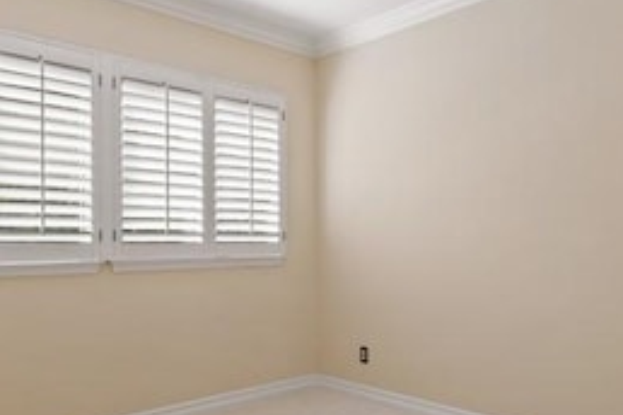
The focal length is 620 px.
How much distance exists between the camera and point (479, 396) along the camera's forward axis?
139 inches

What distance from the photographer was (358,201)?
447 cm

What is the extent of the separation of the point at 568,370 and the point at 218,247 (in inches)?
92.4

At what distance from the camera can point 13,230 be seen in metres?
3.40

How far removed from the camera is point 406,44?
4.15 m

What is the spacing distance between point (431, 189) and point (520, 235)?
739 millimetres

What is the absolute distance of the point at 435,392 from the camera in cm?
380

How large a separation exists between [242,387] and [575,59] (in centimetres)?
296

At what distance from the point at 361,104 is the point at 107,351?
91.6 inches

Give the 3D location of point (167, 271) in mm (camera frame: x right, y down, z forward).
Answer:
(-869, 417, 3994)

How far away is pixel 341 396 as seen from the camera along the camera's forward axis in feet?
14.1

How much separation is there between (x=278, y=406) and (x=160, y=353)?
2.81 feet

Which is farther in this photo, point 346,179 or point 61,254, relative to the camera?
point 346,179

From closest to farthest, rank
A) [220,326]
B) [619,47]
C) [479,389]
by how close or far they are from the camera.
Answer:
[619,47]
[479,389]
[220,326]

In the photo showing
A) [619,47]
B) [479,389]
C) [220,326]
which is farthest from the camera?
[220,326]

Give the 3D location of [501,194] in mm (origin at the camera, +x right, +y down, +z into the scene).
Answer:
(1117, -70, 3495)

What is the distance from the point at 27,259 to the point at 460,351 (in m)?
2.48

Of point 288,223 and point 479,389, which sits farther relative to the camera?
point 288,223

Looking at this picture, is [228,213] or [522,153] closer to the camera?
[522,153]

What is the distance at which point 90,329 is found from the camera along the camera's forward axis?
365cm

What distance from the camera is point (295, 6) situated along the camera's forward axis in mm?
4198

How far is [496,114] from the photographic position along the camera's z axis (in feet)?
11.6

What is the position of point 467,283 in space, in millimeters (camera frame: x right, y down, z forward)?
(970, 473, 3672)
